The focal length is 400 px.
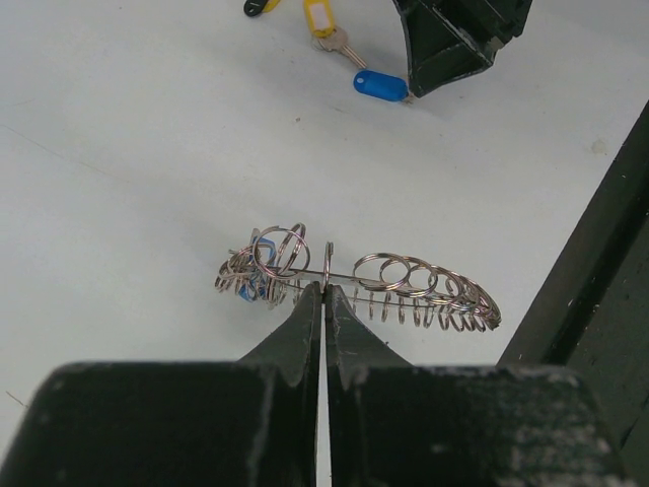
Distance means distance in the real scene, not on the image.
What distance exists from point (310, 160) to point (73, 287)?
0.231 m

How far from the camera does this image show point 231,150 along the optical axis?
0.349 metres

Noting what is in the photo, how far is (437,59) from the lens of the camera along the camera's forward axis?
27.6 centimetres

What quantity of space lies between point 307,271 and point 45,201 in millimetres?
248

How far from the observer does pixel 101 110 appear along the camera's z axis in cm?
36.4

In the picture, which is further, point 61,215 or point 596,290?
point 61,215

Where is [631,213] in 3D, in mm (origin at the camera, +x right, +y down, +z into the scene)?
(252, -27, 325)

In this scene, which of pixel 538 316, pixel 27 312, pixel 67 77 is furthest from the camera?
pixel 67 77

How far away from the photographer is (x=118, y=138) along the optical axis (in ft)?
1.175

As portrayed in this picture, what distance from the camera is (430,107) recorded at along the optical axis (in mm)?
344

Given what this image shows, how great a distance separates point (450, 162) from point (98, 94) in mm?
328

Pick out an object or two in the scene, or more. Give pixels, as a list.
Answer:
- keyring (406, 289)

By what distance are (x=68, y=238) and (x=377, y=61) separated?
31.6 centimetres

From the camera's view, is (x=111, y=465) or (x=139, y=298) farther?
(x=139, y=298)

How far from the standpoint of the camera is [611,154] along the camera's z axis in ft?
1.077

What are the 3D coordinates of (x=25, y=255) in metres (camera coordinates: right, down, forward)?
(-0.265, 0.007, 0.344)

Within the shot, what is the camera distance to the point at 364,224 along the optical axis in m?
0.330

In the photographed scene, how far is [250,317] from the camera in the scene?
1.060 ft
